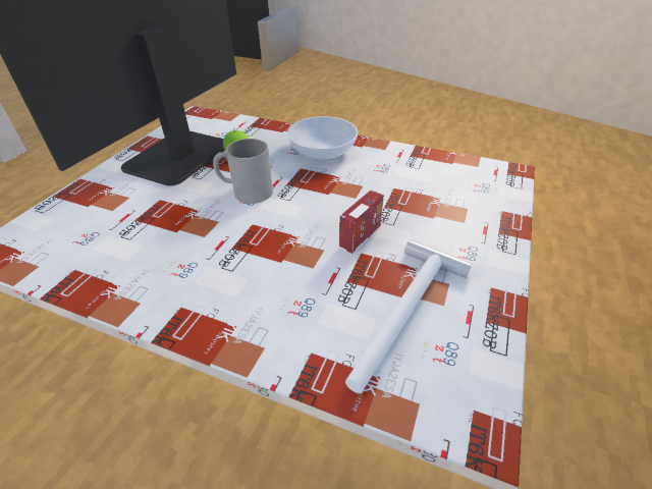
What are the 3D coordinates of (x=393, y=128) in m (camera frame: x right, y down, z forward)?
(0.410, -0.700, 2.467)

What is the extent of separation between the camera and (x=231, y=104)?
2.758 metres

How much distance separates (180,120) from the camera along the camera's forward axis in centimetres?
91.6

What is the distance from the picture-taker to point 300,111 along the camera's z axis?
2.664 metres

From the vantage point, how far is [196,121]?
1129 millimetres

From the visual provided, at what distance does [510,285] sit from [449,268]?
0.101m

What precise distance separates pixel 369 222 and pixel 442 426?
1.168 feet

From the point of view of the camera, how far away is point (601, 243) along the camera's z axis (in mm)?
1673

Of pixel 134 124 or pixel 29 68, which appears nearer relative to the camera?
pixel 29 68

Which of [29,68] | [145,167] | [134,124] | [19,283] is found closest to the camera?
[29,68]

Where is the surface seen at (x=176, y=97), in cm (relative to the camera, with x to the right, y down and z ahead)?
(-32.4, -32.0, 88.5)

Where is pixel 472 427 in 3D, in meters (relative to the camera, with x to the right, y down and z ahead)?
(0.176, 0.221, 0.492)

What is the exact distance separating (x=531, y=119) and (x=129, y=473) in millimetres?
2703

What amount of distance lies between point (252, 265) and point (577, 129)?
2487mm

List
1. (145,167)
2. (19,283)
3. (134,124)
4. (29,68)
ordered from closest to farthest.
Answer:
(29,68) < (19,283) < (134,124) < (145,167)

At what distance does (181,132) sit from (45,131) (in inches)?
11.55

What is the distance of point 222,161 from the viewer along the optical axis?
966 millimetres

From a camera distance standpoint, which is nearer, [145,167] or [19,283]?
[19,283]

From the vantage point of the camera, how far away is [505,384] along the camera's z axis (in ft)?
1.749

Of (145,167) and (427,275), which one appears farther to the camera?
(145,167)

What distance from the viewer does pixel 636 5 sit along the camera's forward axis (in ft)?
6.974

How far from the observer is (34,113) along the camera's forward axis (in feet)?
2.153

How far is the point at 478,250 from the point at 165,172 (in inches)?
26.74
